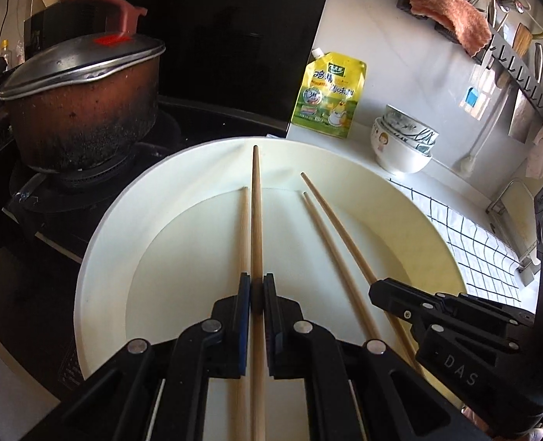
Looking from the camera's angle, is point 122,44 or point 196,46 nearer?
point 122,44

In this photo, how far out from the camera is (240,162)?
21.9cm

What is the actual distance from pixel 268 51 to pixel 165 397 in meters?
0.444

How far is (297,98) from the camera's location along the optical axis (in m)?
0.390

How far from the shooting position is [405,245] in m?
0.227

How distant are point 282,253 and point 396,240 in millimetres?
132

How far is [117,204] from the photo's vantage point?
0.410 ft

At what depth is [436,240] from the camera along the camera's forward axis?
0.195 metres

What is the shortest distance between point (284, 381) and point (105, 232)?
14.7cm

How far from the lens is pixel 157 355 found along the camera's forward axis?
0.214 feet

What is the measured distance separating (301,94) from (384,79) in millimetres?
185

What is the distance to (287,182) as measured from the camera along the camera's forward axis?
0.822 feet

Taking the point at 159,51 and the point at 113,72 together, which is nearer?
the point at 113,72

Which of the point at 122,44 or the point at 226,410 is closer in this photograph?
the point at 226,410

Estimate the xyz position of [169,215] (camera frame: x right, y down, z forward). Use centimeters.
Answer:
(-8.7, -0.5, 19.1)

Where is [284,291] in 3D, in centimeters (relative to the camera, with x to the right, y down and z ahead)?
(1.1, 5.5, 18.0)

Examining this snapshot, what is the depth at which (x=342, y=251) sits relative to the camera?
220 mm

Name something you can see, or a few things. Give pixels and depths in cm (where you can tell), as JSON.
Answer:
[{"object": "wooden chopstick", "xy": [256, 208]}, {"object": "large white basin", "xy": [109, 231], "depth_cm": 11.8}, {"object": "pink cloth", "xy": [450, 10]}, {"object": "lidded brown pot", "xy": [82, 115], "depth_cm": 12.9}, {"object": "yellow seasoning pouch", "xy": [330, 96], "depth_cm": 42.3}]
